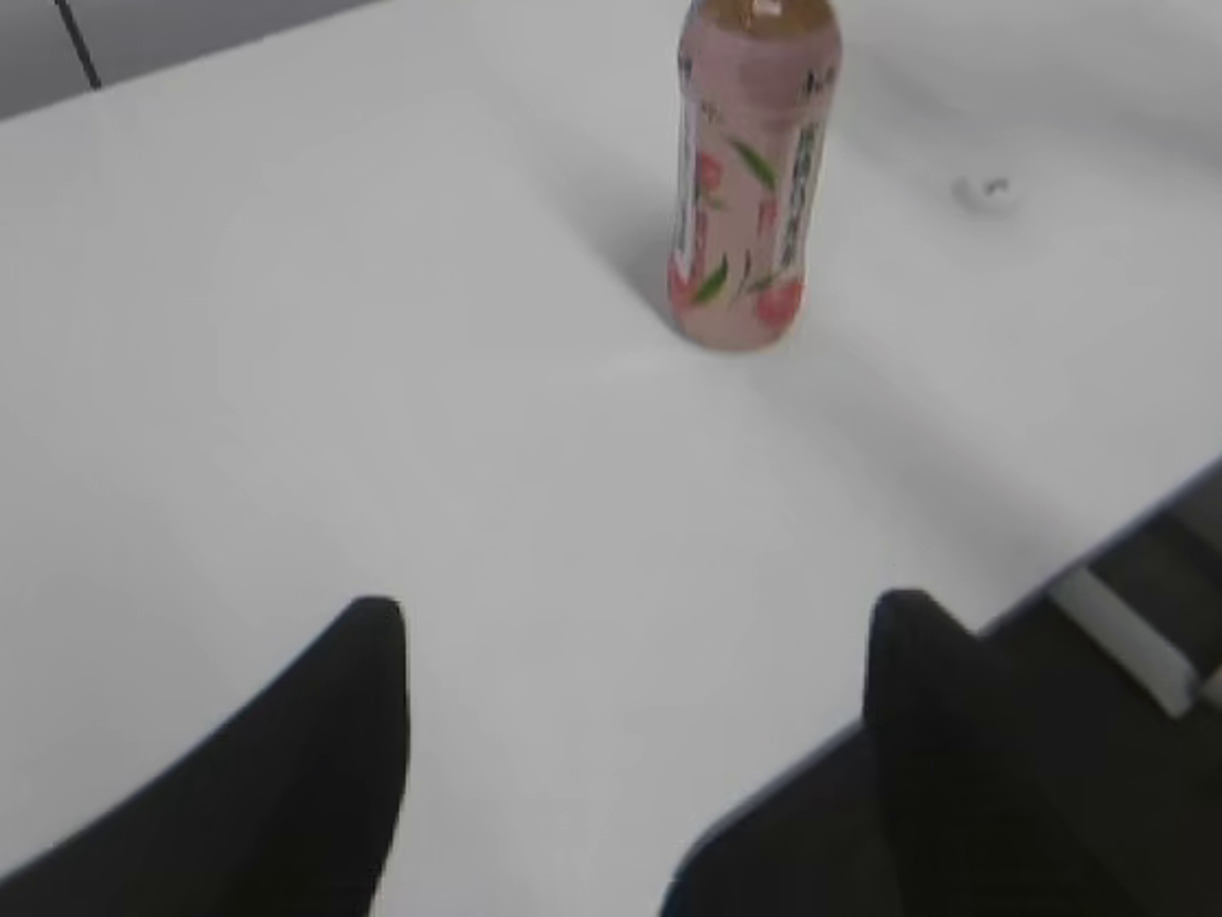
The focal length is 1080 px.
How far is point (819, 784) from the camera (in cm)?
39.1
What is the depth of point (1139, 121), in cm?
62.5
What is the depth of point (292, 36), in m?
0.707
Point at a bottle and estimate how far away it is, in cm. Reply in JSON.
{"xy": [762, 44], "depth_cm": 39.3}
